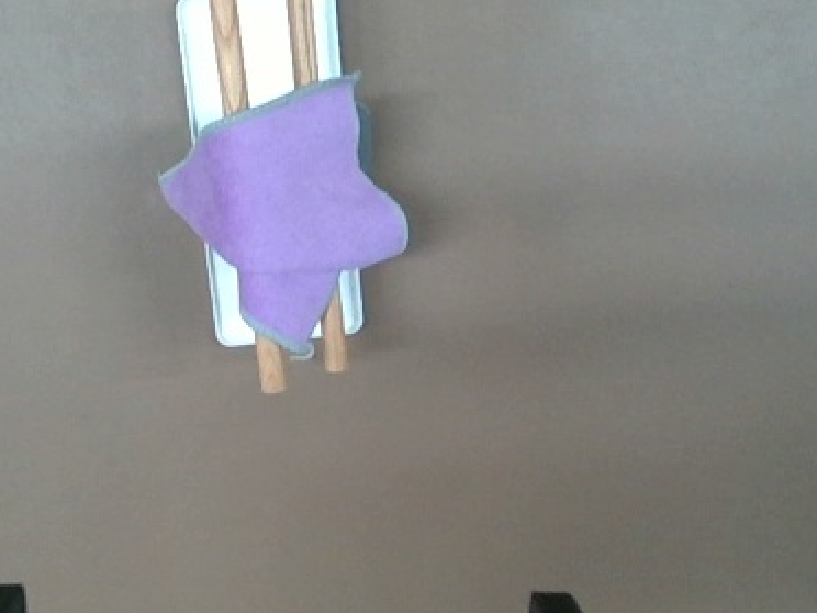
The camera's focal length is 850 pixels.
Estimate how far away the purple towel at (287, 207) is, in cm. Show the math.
Physical size ≈ 12.2 cm
Opposite edges: (250, 110), (326, 307)
Size in the image = √((326 − 250)² + (307 − 110)²) = 211 px
Distance from the camera = focal length × physical size ÷ size in the image = 850 × 12.2 ÷ 211 = 49.1 cm
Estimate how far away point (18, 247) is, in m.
0.596
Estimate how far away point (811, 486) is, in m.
0.675
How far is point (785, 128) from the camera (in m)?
0.612
